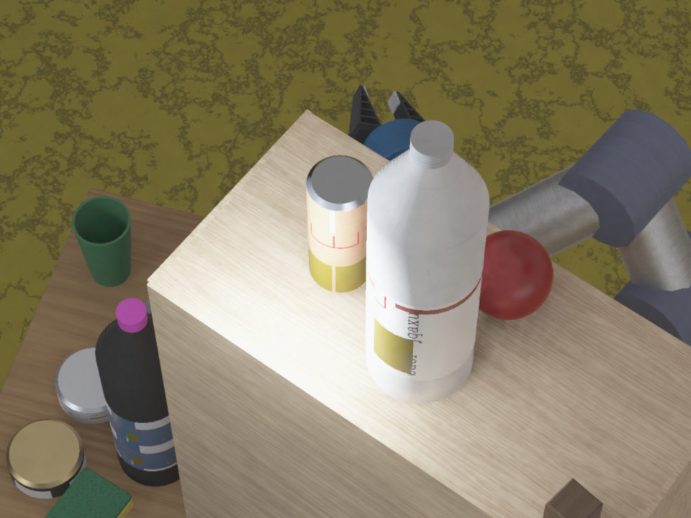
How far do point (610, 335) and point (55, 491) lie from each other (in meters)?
0.782

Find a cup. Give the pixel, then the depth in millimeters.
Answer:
(104, 239), 2343 millimeters

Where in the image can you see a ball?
[514,275]

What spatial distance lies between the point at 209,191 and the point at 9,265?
36.9cm

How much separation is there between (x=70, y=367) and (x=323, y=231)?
73.5 cm

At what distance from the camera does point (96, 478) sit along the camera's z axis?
2190mm

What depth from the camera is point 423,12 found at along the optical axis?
12.222ft

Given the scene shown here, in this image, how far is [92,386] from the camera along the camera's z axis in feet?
7.345

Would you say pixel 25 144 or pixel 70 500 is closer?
pixel 70 500

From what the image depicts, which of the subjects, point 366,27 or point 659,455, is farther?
point 366,27

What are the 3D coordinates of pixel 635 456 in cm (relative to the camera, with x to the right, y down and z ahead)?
(23.0, 15.7, 159.4)

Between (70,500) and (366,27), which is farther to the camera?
(366,27)

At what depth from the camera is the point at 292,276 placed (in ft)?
5.517

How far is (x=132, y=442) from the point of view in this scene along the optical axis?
2.126 metres

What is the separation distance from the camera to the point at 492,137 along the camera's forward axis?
3.577 metres

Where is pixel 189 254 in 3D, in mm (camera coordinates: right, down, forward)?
(-132, -4, 1693)

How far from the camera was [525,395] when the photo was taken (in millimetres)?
1622

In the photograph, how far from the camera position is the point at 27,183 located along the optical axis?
11.575 feet

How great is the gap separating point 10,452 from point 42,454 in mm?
36
